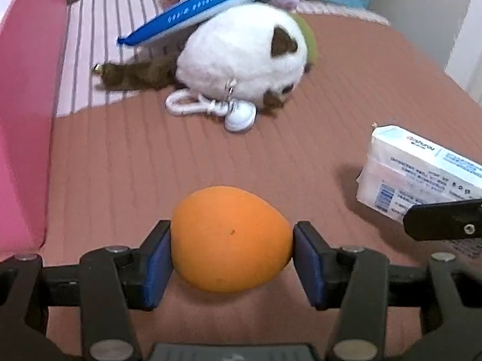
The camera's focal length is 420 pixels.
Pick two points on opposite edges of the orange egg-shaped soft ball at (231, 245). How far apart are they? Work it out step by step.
Real size ~ 3.8 cm
Opposite edges: (231, 186), (231, 294)
Size in the image = 294 - 186 = 108 px
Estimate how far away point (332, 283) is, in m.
0.10
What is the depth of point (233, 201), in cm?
14.1
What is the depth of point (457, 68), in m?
0.71
